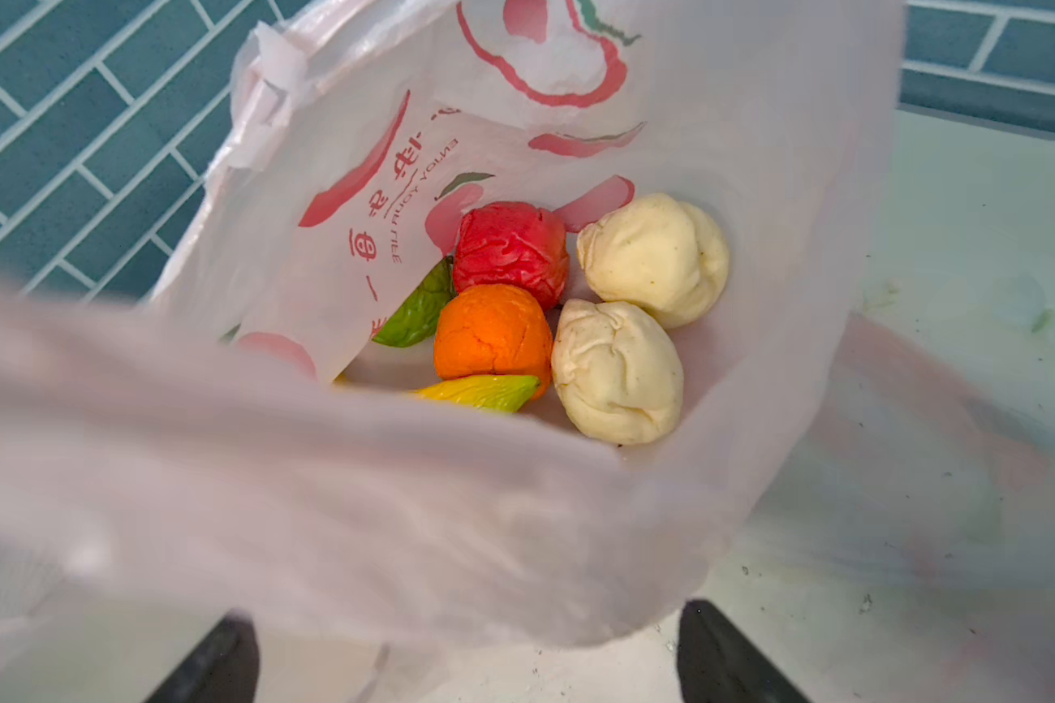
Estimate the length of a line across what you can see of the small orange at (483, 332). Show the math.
True span ≈ 5.9 cm
Opposite edges: (438, 324), (551, 346)
Apparent span = √((551 − 438)² + (346 − 324)²) = 115 px
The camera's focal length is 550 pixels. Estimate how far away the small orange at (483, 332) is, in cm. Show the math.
Depth = focal length × true span ÷ apparent span = 550 × 5.9 ÷ 115 = 28.2 cm
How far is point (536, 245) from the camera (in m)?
0.297
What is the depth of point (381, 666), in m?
0.280
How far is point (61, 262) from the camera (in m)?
0.451
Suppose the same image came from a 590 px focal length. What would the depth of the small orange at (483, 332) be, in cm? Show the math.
Depth = focal length × true span ÷ apparent span = 590 × 5.9 ÷ 115 = 30.3 cm
